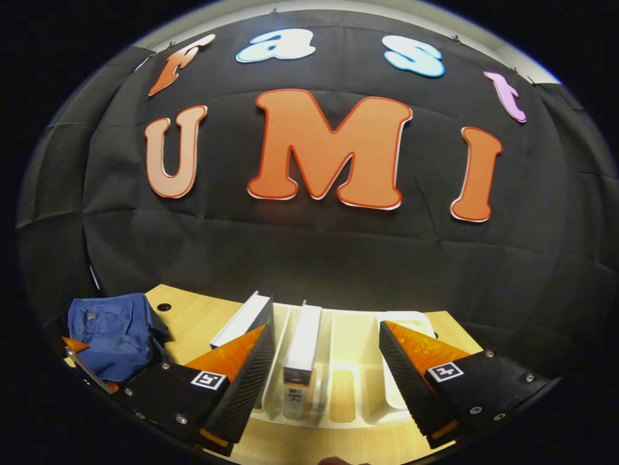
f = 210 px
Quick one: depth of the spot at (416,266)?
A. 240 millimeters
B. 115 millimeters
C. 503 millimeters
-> C. 503 millimeters
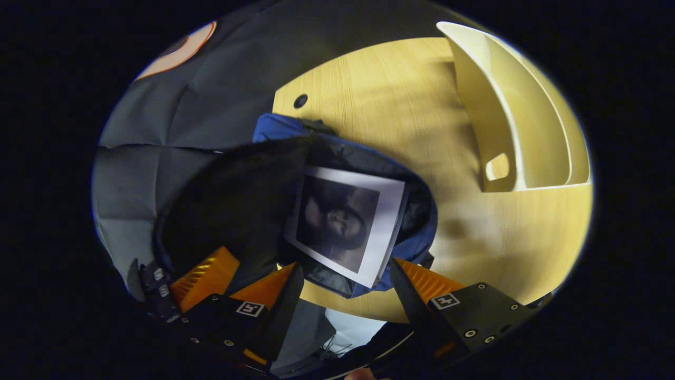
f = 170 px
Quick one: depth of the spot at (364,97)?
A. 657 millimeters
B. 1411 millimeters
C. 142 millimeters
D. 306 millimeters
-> D. 306 millimeters
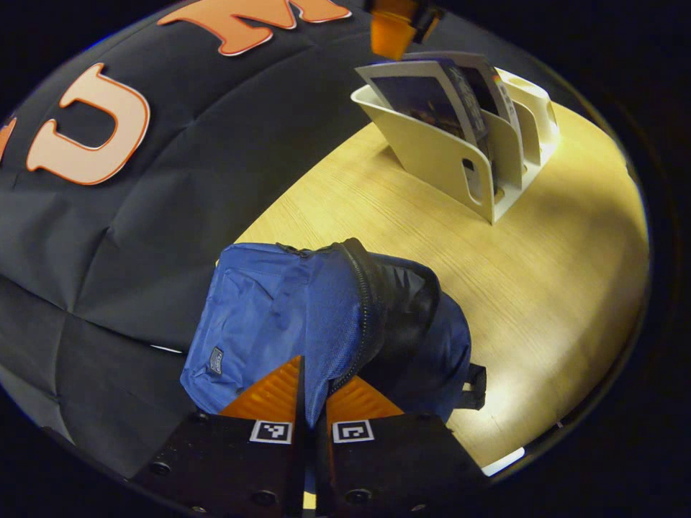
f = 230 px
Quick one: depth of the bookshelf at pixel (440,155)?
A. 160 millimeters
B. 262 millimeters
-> B. 262 millimeters
